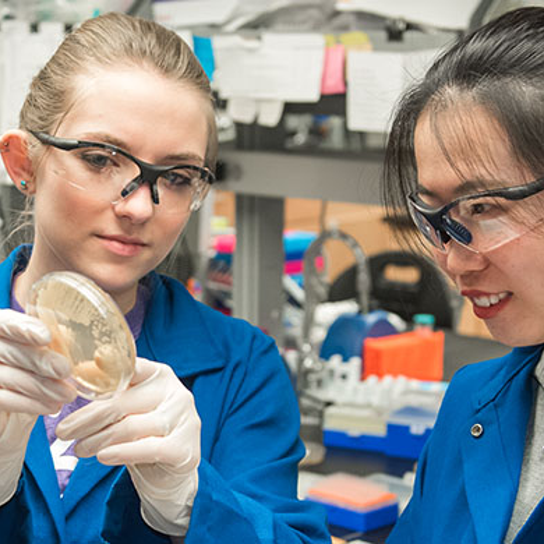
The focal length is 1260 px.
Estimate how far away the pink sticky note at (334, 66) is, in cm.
216.6
